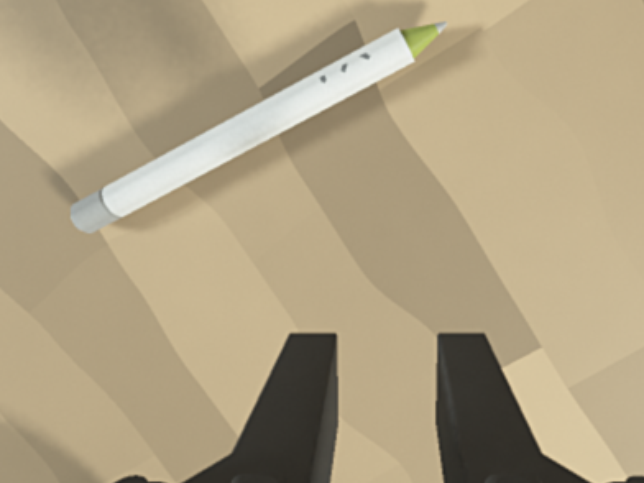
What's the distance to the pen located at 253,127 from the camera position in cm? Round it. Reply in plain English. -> In camera coordinates, the pen located at 253,127 has a depth of 15 cm.
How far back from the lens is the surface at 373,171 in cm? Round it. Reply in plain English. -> The surface at 373,171 appears at a camera distance of 16 cm.
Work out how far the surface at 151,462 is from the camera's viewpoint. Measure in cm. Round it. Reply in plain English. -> From the viewpoint of this photo, the surface at 151,462 is 20 cm away.
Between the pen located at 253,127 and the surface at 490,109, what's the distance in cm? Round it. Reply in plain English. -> Taking depth into account, the pen located at 253,127 and the surface at 490,109 are 6 cm apart.
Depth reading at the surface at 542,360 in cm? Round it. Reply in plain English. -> Along the camera's viewing axis, the surface at 542,360 is 17 cm out.
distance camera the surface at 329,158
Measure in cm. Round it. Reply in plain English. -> Along the camera's viewing axis, the surface at 329,158 is 16 cm out.
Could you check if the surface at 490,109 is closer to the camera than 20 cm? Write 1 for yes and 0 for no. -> 1
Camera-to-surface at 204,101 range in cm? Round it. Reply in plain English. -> The depth at the surface at 204,101 is 16 cm.
